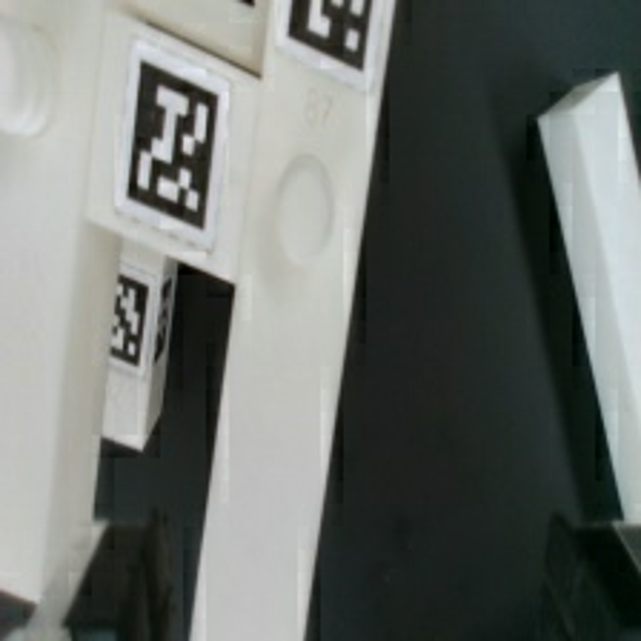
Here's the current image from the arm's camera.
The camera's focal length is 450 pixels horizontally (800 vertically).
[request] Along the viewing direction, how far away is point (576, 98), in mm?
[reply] about 198 millimeters
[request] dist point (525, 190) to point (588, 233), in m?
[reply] about 0.031 meters
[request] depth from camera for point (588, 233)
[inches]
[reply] about 7.8 inches
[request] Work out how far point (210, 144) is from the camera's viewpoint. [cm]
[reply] about 12.1 centimeters
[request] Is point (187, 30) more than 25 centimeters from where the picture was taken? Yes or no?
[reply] no
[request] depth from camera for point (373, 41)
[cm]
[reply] about 11.6 centimeters
